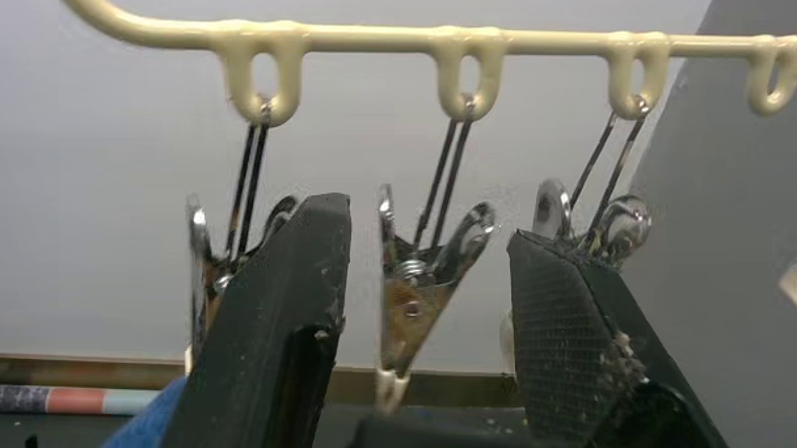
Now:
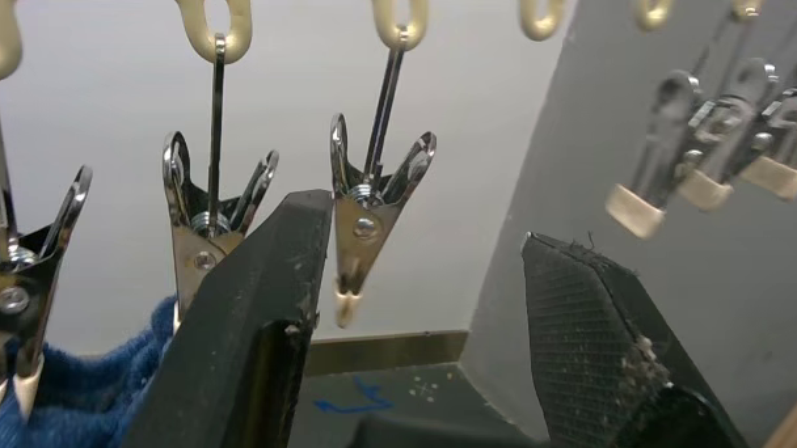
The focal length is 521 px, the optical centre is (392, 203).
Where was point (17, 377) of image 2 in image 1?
hidden
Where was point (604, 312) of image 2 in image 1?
on the gripper
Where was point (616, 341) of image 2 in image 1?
on the gripper
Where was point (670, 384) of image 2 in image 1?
on the gripper
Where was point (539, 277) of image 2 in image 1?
on the gripper
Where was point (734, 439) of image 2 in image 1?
on the gripper
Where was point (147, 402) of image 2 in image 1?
on the gripper
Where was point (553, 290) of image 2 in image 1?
on the gripper
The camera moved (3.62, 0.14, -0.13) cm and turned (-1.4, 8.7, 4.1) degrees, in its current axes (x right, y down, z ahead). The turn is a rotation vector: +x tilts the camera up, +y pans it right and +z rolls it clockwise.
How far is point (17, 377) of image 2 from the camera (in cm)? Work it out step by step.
Same point in image 1: hidden, so can't triangulate
Depth by eye: about 13.1 cm
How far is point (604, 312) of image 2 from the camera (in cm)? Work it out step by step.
Same point in image 1: it moves with the camera, so can't triangulate
Depth by eye: about 7.7 cm
